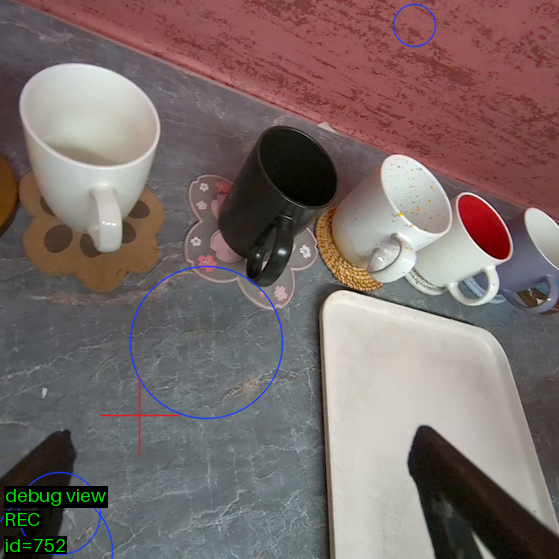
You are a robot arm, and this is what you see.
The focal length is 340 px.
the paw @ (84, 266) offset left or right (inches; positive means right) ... -5
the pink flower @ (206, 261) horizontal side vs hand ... left
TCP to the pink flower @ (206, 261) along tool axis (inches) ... 9
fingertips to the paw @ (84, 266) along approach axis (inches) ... 7
